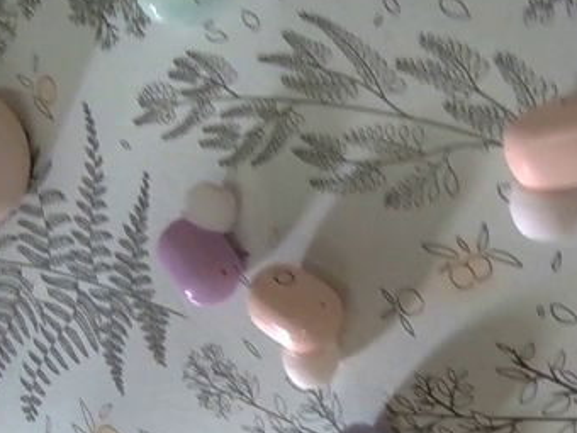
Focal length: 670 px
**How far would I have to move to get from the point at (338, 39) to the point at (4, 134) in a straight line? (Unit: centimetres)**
10.3 cm

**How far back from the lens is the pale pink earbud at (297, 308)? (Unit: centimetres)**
13.4 cm

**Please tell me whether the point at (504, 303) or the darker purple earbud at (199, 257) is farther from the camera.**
the darker purple earbud at (199, 257)

